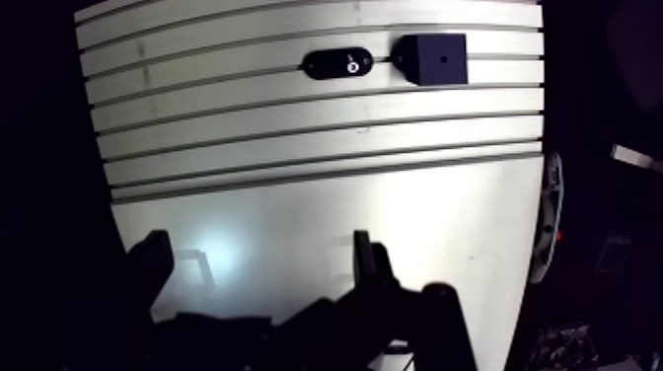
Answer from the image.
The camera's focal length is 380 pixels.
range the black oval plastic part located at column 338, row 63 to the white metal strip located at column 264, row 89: 0.120 meters
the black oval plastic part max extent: 0.108 meters
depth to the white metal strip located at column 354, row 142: 0.601 meters
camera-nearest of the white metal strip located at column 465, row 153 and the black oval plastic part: the black oval plastic part
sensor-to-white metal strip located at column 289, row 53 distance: 0.544 meters
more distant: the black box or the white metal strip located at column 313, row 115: the white metal strip
